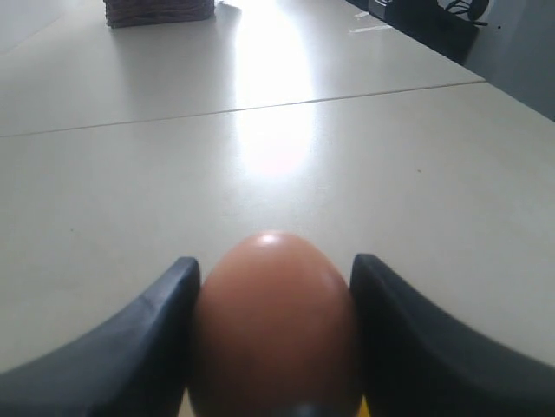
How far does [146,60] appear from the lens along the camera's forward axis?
0.664 metres

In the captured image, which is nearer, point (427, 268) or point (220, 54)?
point (427, 268)

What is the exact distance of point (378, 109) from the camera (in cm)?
45.3

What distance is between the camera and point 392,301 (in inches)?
3.47

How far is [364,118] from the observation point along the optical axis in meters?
0.437

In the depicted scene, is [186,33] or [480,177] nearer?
[480,177]

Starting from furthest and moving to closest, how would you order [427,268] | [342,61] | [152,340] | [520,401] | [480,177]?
[342,61] > [480,177] > [427,268] > [152,340] > [520,401]

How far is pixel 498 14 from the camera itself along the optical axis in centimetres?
96.7

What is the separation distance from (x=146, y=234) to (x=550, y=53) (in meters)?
1.064

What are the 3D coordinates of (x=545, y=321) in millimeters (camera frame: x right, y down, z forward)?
(137, 68, 220)

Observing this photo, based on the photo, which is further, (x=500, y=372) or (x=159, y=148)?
(x=159, y=148)

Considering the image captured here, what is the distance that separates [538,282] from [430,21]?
0.752m

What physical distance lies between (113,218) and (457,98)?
36.7 centimetres

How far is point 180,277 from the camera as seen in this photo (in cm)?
10.1

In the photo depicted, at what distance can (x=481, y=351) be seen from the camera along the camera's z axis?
0.233 feet

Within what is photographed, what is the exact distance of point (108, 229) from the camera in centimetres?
30.6

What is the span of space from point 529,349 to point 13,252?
31.2 centimetres

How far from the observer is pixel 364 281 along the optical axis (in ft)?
0.339

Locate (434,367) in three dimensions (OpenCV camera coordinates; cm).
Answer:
(2.5, 2.8, 6.7)

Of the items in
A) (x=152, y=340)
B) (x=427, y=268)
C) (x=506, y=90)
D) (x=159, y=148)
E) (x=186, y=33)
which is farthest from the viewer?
(x=506, y=90)

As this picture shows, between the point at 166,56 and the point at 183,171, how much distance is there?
1.221 ft

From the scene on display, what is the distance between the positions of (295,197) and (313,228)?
41 millimetres

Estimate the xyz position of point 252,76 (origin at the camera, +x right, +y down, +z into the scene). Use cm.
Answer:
(-3.1, -14.9, 56.7)
